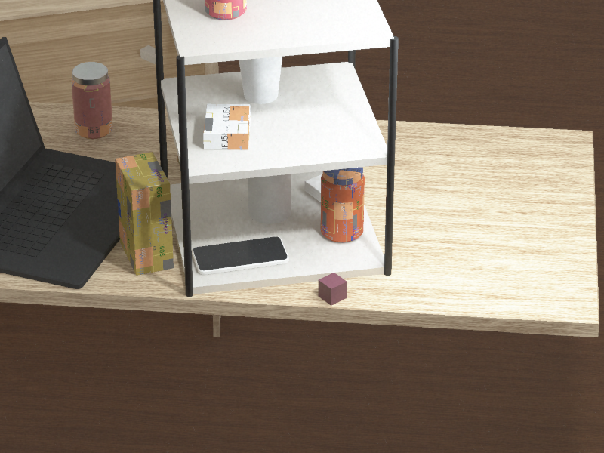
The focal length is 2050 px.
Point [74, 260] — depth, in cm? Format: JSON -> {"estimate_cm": 328}
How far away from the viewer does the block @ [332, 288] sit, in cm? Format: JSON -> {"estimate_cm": 318}
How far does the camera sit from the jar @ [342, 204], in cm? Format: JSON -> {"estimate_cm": 327}
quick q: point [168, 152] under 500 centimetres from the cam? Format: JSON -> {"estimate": true}
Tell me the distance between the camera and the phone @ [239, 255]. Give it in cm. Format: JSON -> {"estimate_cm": 327}
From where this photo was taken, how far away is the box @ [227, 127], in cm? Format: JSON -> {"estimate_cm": 316}
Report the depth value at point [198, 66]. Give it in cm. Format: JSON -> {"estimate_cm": 464}
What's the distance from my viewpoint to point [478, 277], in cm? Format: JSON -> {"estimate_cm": 326}
